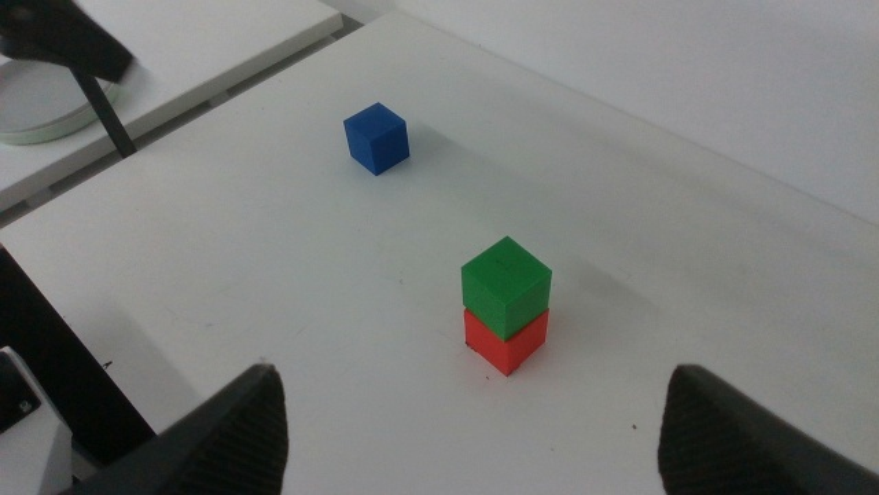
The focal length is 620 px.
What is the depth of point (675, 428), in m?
0.11
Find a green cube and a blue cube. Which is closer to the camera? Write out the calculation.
Green cube: pixel (504, 275), depth ≈ 47.0 cm
Blue cube: pixel (377, 135), depth ≈ 65.7 cm
Depths: 47.0 < 65.7
Answer: green cube
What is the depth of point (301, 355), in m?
0.55
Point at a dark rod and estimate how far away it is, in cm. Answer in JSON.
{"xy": [120, 138], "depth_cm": 72.5}
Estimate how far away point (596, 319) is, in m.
0.56
